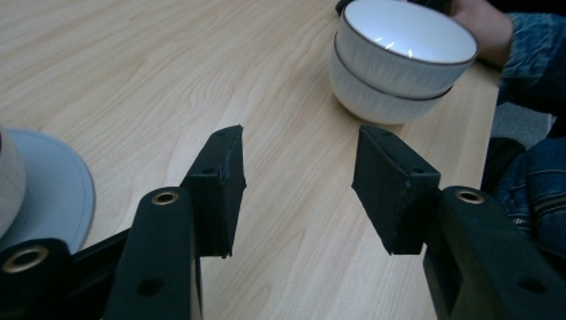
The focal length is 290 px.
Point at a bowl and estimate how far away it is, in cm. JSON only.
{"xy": [407, 50], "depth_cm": 23.0}
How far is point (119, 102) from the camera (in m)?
0.27
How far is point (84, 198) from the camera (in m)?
0.21
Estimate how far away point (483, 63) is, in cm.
40.5
